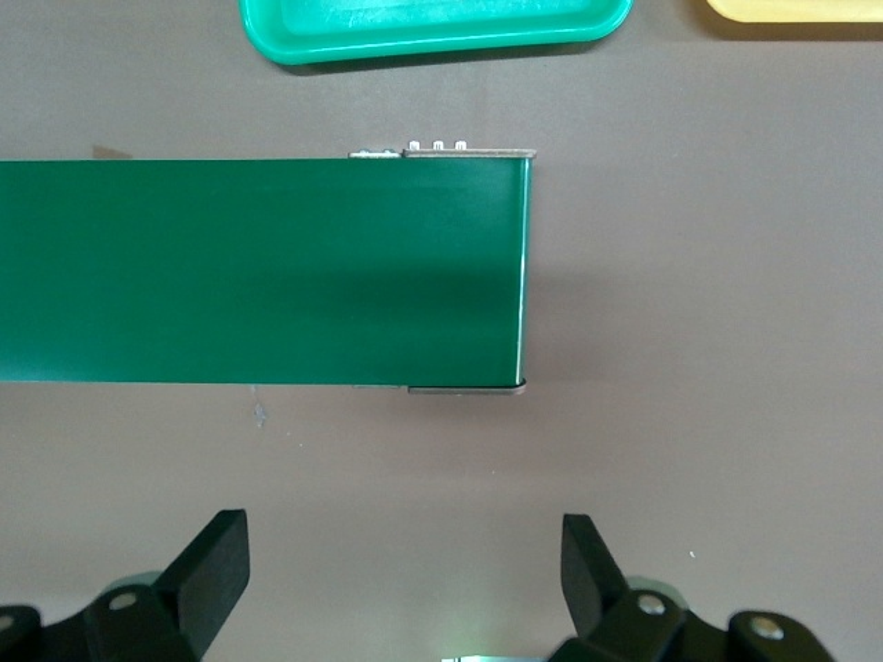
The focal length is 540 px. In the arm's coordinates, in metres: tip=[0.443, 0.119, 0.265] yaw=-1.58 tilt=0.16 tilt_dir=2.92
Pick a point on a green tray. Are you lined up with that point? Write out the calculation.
Green tray: pixel (293, 31)
Going straight down, the gripper lands at: (435, 342)
Error right in the image ~ -0.097 m
Error up in the image ~ 0.204 m
Image right, in the arm's axes = (cos(yaw), sin(yaw)) = (cos(-1.58), sin(-1.58)) = (-0.009, -1.000)
Image up, in the arm's axes = (-sin(yaw), cos(yaw)) = (1.000, -0.009)
Move = error right * image right + error up * image up = -0.097 * (-0.009, -1.000) + 0.204 * (1.000, -0.009) = (0.205, 0.095) m
Goal = tip + move = (0.443, 0.119) + (0.205, 0.095) = (0.648, 0.214) m
Length of the move = sqrt(0.205**2 + 0.095**2) = 0.226 m
Lined up (within 0.02 m)? 0.226 >= 0.02, so no
